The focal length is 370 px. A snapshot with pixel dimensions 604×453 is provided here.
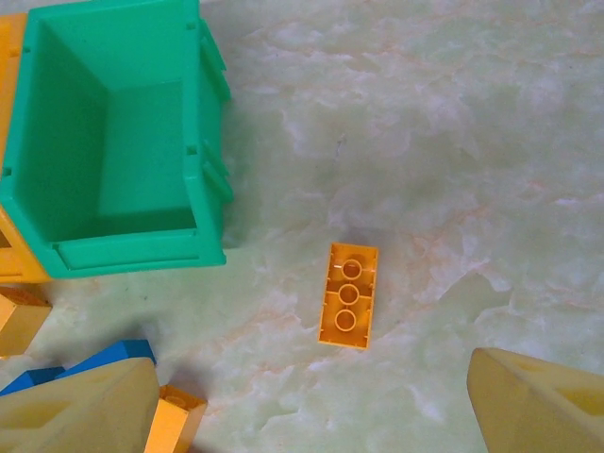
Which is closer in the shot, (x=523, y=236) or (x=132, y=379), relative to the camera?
(x=132, y=379)

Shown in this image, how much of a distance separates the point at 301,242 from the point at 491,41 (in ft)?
0.740

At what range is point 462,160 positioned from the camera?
272 mm

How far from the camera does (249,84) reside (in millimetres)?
310

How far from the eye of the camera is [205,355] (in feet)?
0.830

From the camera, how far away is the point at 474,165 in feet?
0.886

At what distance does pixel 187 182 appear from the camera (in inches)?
8.14

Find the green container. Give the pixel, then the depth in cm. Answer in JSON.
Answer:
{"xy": [132, 255], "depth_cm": 23.8}

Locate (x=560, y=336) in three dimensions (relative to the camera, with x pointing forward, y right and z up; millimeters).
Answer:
(233, 164, -70)

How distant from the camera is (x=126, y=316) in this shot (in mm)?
266

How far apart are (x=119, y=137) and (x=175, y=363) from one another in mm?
189

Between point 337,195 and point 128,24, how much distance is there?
0.627ft

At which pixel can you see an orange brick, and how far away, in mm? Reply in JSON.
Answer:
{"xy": [175, 420], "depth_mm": 214}

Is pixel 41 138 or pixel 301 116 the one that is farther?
pixel 301 116

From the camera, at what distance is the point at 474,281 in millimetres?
248

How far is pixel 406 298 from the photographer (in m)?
0.249

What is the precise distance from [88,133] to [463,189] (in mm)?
289

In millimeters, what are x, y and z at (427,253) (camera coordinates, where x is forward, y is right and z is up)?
(256, 85, -18)

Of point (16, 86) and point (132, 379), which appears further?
point (16, 86)
